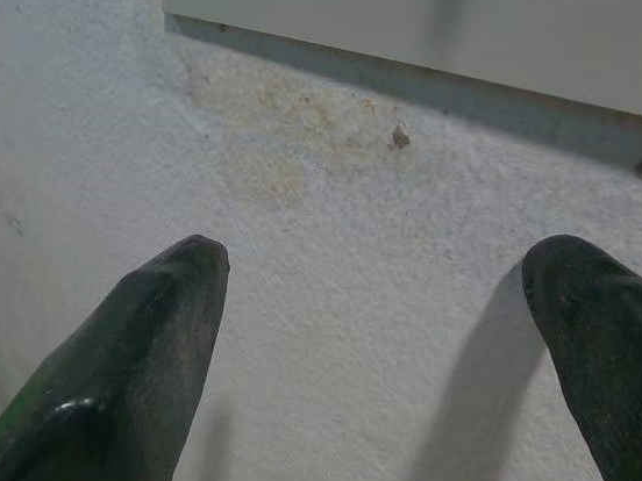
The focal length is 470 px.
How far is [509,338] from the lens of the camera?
11.4cm

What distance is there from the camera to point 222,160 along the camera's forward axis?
0.158 metres

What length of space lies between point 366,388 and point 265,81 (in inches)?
3.92

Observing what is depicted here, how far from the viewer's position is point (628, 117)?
0.084 metres

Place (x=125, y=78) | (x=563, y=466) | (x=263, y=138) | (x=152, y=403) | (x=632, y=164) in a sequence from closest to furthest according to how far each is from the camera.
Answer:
(x=152, y=403)
(x=632, y=164)
(x=563, y=466)
(x=263, y=138)
(x=125, y=78)

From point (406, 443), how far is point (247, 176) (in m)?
0.100

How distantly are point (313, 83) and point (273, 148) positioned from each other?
2.5 cm

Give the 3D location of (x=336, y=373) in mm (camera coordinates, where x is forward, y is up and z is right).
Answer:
(160, -45, 5)

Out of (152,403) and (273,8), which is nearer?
(152,403)

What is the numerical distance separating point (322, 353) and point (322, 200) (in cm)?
5.6

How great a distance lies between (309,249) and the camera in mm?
147

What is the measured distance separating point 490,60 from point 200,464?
0.262 m

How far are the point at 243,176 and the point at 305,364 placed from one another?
70 mm

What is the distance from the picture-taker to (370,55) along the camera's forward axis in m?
0.111

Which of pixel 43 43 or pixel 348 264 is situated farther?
pixel 43 43

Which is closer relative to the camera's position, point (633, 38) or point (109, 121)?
point (633, 38)

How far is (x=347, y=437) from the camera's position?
17.0 centimetres

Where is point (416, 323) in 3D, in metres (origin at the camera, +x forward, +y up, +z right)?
(0.130, -0.023, 0.027)

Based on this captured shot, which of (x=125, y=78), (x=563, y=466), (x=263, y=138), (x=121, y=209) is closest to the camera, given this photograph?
(x=563, y=466)

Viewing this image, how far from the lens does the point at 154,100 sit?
0.560 ft

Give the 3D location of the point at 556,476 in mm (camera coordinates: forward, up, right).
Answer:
(119, -61, 61)

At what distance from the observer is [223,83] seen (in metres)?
0.144

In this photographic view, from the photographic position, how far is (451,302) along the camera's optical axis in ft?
0.394
